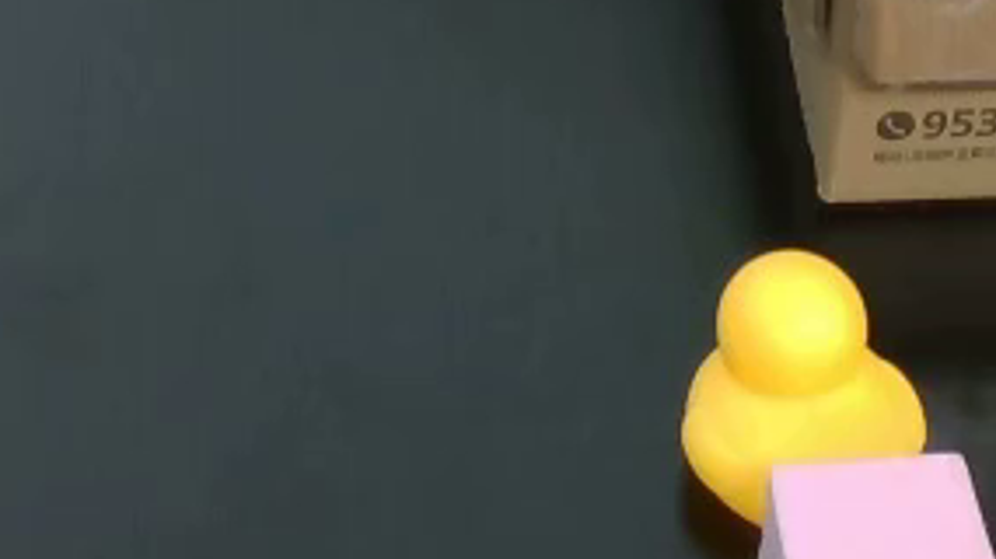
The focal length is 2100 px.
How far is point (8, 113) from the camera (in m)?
0.500
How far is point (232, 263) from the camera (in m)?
0.461
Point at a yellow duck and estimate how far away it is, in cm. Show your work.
Pixel: (795, 386)
Edges: (682, 431), (863, 341)
Size in pixels = √((863 - 682)² + (431 - 341)²) = 202 px
Real size ≈ 4.0 cm
Distance from the camera = focal length × real size / size in pixels = 2100 × 4.0 / 202 = 41.6 cm
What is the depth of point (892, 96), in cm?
45.1
